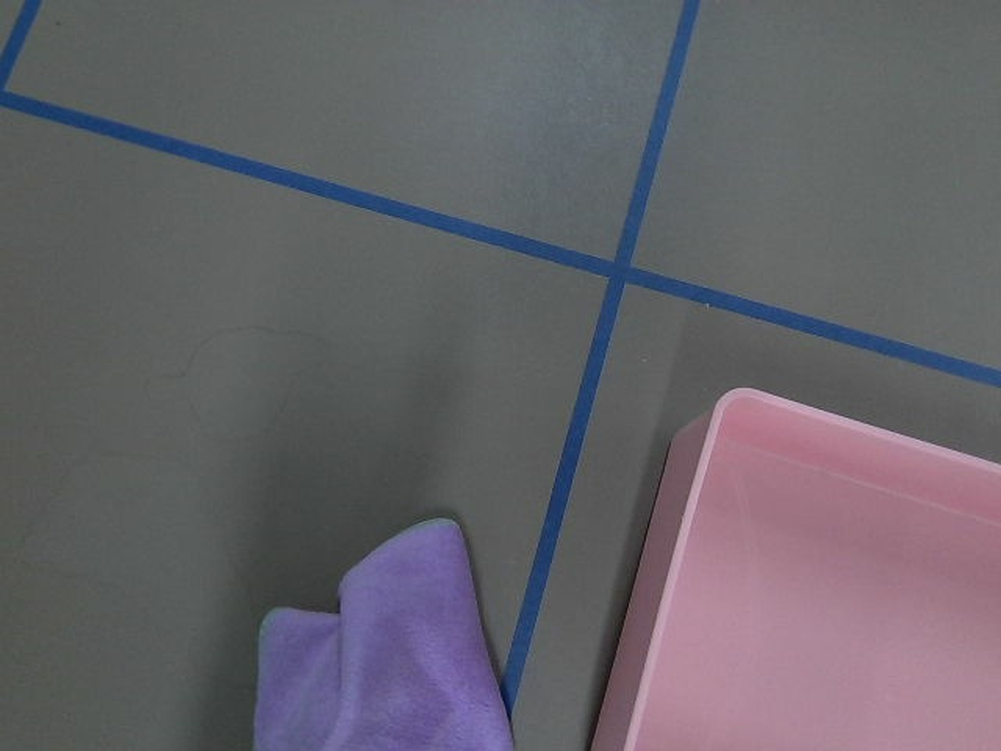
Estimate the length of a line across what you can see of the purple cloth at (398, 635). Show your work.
Actual size ≈ 11.7 cm
Edges: (261, 635), (482, 635)
Apparent size = 482 − 261 = 221 px
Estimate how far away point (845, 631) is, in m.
0.408
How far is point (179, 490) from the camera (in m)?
0.411
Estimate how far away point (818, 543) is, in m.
0.414
